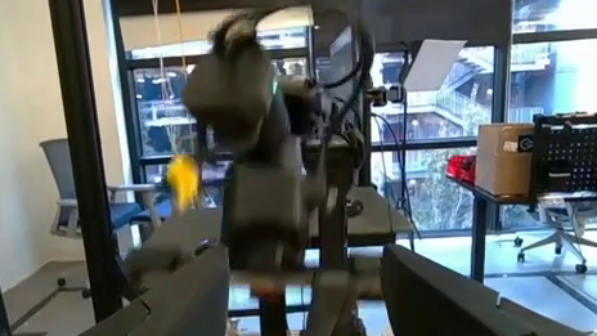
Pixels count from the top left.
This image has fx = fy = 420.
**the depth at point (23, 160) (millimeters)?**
The depth is 3128 millimeters.

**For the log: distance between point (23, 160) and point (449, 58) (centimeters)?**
~334.9 centimeters

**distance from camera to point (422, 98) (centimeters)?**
About 362.5 centimeters.

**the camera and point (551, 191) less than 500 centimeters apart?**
Yes.

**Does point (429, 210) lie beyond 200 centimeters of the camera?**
Yes.

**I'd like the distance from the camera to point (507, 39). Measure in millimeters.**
3571 millimeters or so.

